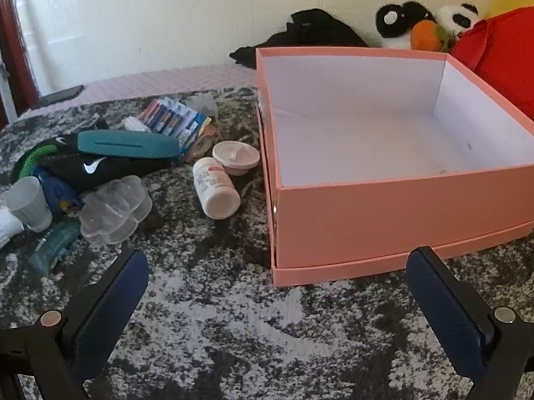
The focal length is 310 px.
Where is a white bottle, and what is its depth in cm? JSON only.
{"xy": [218, 196], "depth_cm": 34.3}
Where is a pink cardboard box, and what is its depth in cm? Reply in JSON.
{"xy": [390, 152], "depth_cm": 45.3}
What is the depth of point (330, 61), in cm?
48.1
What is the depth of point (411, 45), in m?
0.633
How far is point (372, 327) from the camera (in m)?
0.244
